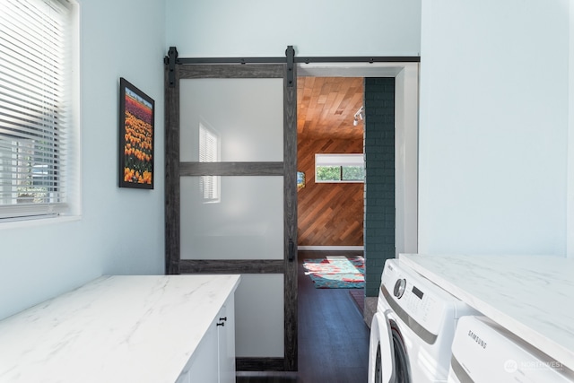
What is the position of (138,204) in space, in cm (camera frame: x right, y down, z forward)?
(-91, 8, 211)

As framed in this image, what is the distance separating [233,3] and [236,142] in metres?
1.03

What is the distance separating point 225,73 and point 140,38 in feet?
2.05

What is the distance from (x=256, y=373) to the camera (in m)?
2.54

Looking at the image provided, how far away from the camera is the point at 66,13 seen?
57.4 inches

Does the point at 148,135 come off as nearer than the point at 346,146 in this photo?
Yes

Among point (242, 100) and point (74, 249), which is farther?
point (242, 100)

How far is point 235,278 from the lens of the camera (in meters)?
1.67

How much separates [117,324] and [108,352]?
0.63ft

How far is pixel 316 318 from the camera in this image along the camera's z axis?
3.57 meters

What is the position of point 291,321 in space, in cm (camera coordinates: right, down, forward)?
(4, 96, 255)

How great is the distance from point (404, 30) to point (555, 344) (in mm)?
2421

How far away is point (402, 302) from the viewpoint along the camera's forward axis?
121 centimetres

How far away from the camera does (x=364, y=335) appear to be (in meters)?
3.14

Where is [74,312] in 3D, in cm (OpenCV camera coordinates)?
(-72, 41, 118)

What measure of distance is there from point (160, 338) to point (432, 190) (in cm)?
129

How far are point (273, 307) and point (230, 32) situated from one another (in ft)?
6.74

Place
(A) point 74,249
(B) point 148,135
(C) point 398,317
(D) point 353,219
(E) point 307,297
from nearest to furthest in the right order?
1. (C) point 398,317
2. (A) point 74,249
3. (B) point 148,135
4. (E) point 307,297
5. (D) point 353,219

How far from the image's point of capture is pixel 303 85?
414cm

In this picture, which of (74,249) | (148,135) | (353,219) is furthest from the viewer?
(353,219)

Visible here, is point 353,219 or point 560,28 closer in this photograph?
point 560,28

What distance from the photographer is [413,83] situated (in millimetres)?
2539

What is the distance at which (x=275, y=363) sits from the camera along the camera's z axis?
253cm
